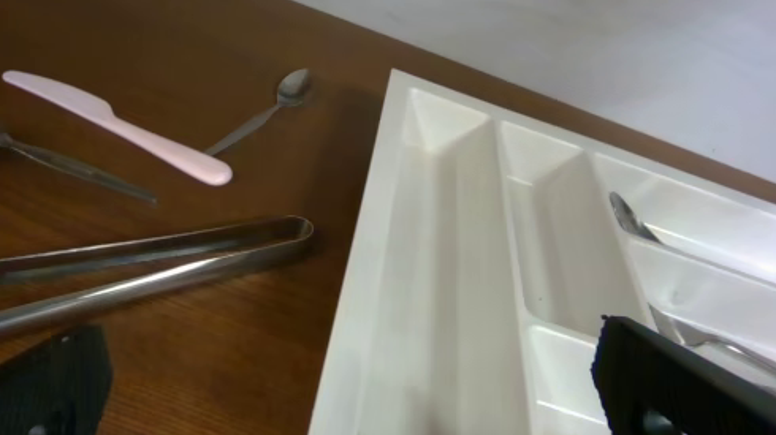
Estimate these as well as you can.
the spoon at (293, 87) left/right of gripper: left
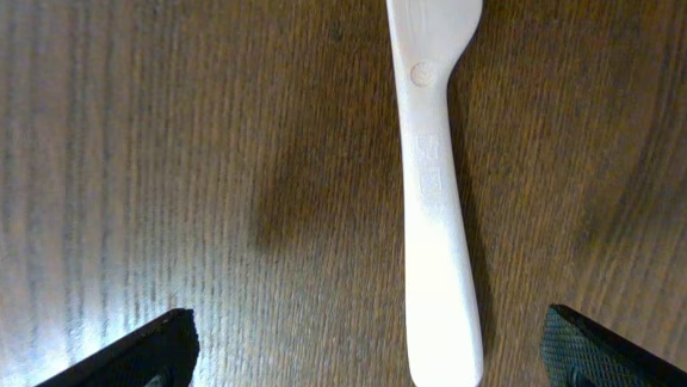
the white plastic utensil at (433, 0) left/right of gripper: right
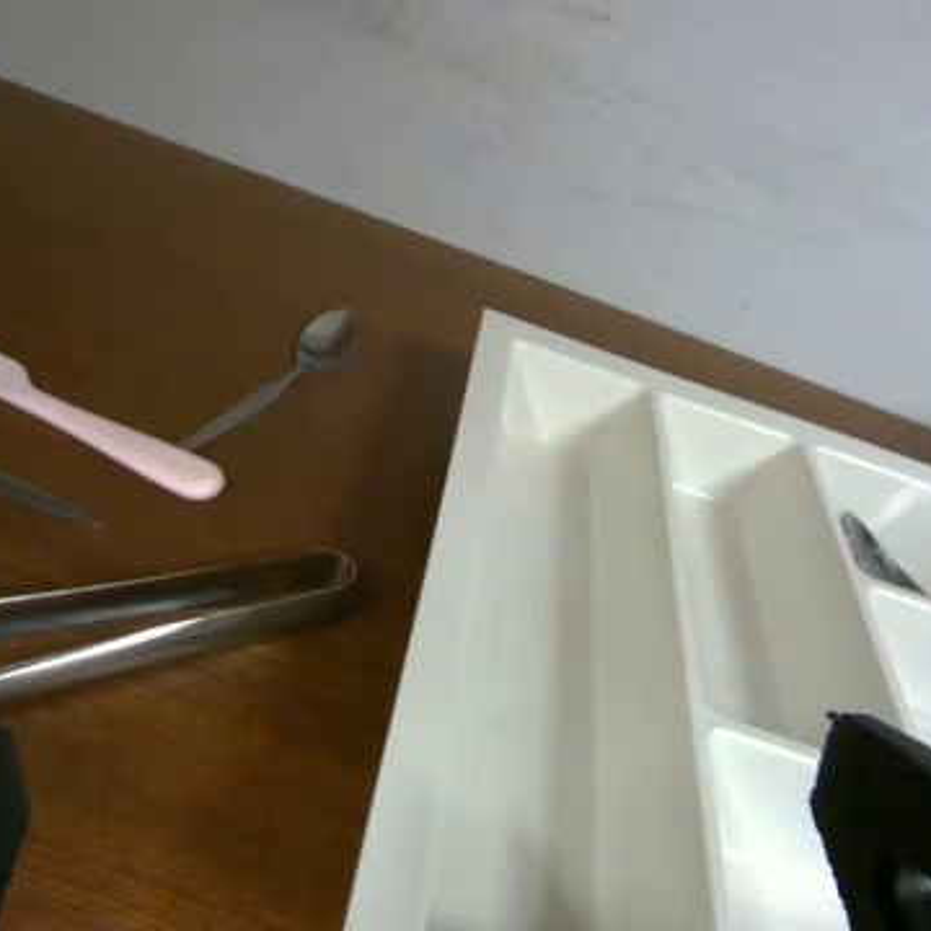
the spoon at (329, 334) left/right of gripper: left
